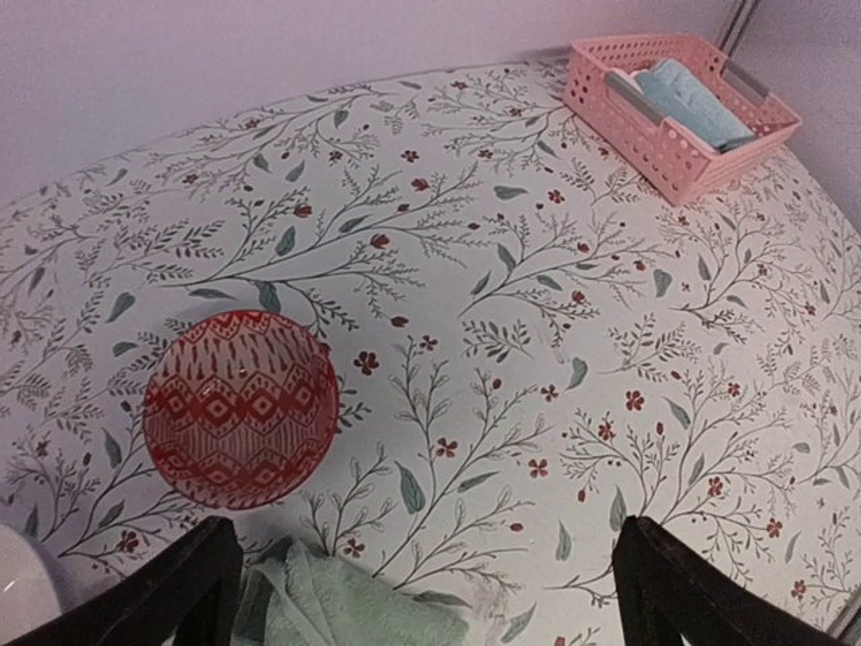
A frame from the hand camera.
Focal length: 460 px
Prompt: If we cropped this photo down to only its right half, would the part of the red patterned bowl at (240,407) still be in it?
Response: No.

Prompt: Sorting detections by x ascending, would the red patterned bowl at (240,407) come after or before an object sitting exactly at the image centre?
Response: Before.

